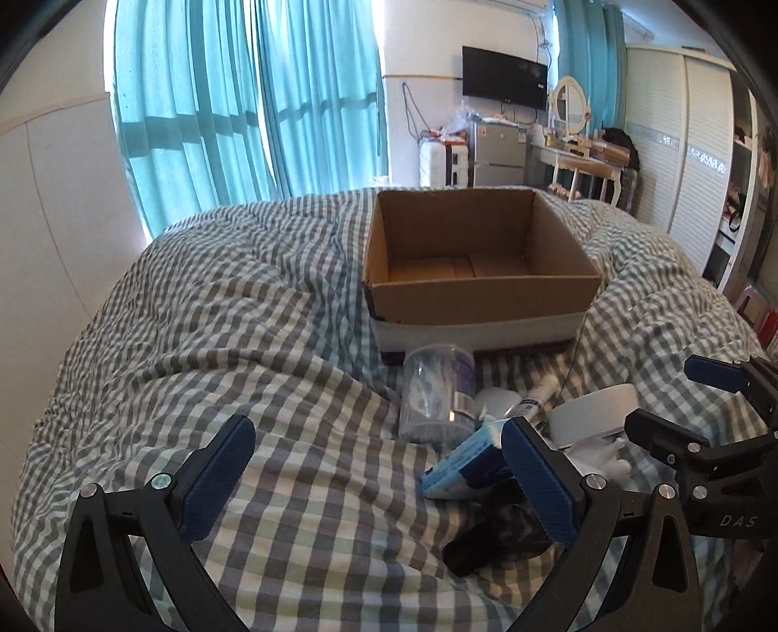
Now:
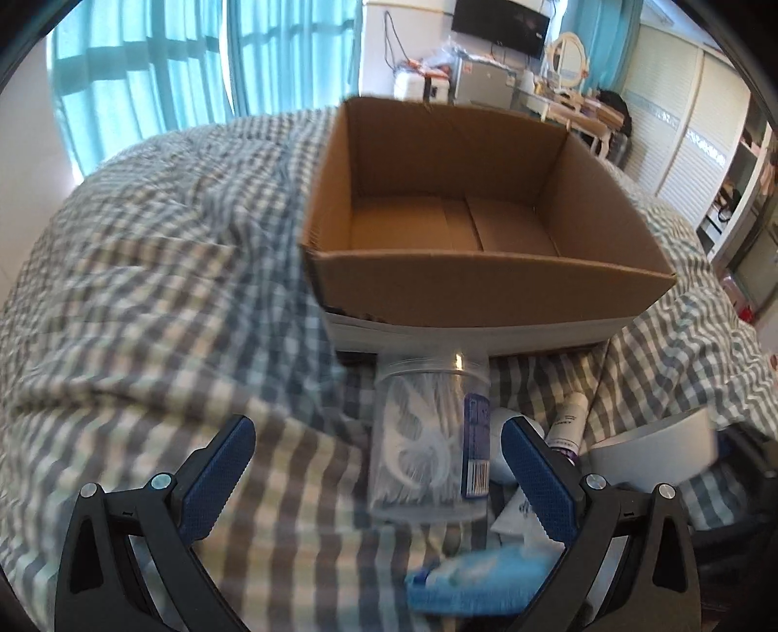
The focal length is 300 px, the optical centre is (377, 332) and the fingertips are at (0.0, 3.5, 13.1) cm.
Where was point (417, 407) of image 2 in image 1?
[430, 378]
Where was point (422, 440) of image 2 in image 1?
[432, 394]
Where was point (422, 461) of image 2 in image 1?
[432, 405]
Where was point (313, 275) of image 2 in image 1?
[368, 297]
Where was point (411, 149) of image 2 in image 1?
[425, 225]
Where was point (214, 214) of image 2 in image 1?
[291, 272]
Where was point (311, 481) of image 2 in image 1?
[366, 418]
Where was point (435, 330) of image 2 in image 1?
[442, 328]
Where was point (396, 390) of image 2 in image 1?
[417, 368]
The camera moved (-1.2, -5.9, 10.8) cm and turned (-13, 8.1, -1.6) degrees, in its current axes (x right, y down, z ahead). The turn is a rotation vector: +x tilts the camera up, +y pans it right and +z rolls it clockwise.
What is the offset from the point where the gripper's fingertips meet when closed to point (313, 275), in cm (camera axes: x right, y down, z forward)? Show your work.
Same point in image 1: (368, 297)
Lens distortion: small
Without the rotation = (368, 297) rotated by (13, -8.1, 1.6) degrees = (325, 223)
Disparity in y = 223 - 275 = -52 px
Pixels from centre = 223 - 332 = -109 px
Depth = (focal length × move down - pixels from centre × move ahead) / disparity = (300 × (-5.9) - (-109) × 10.8) / (-52) = (-1770 - (-1177.2)) / (-52) = -592.8 / (-52) = 11.4 cm
Right of the camera = (x - centre x) × depth / focal length = (313 - 377) × 11.4 / 300 = -2.4 cm
Down from the camera = (y - centre y) × depth / focal length = (275 - 332) × 11.4 / 300 = -2.2 cm
Offset = (right, down, depth) - fingertips = (-2.4, -2.2, 11.4) - (0.0, 3.5, 13.1) = (-2.4, -5.7, -1.7) cm
If I closed now, would that point be between the fingertips? no
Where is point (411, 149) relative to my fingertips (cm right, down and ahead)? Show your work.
Same point in image 1: (425, 225)
Lens distortion: noticeable, but triangulation still works here
Without the rotation = (425, 225) rotated by (13, -8.1, 1.6) degrees = (389, 143)
Disparity in x = 389 - 411 = -22 px
Pixels from centre = 389 - 377 = 12 px
Depth = (focal length × move right - pixels from centre × move ahead) / disparity = (300 × (-1.2) - 12 × 10.8) / (-22) = (-360 - 129.6) / (-22) = -489.6 / (-22) = 22.3 cm
Right of the camera ≈ 2.9 cm
Down from the camera ≈ -15.9 cm
Offset = (right, down, depth) - fingertips = (2.9, -15.9, 22.3) - (0.0, 3.5, 13.1) = (2.9, -19.4, 9.2) cm
If I closed now, would that point be between the fingertips? no
